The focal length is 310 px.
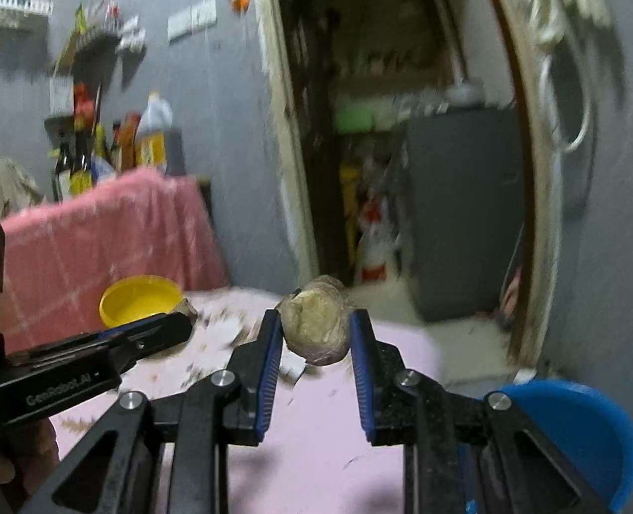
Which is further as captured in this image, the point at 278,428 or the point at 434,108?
the point at 434,108

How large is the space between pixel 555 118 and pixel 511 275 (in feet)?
2.248

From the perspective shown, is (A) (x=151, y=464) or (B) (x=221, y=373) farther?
(B) (x=221, y=373)

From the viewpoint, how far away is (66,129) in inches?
26.37

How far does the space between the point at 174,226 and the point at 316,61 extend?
4.224ft

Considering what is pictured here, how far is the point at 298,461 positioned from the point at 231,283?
2.327 ft

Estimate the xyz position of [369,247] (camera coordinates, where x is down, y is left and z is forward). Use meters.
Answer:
(-0.053, -0.299, 1.703)

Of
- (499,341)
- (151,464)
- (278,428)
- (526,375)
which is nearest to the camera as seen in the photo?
(151,464)

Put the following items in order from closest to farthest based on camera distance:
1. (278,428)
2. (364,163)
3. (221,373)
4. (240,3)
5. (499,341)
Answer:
(221,373) → (278,428) → (240,3) → (499,341) → (364,163)

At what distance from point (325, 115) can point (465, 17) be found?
1.026 meters

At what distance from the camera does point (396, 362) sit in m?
0.090

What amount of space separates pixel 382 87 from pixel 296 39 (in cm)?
70.6

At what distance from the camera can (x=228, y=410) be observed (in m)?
0.071

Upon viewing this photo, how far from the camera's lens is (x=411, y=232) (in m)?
1.242

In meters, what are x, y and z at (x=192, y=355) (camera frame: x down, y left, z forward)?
(0.142, 0.177, 0.399)

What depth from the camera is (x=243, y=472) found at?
8.80 inches

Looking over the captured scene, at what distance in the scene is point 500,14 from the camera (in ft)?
1.861

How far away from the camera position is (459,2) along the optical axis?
113.4 cm

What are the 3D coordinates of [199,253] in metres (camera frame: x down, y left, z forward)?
(-0.008, 0.284, 0.709)

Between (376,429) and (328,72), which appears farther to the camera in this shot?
(328,72)

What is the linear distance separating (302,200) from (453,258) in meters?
0.680

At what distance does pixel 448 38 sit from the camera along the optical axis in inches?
56.30

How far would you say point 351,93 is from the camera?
182.2 cm
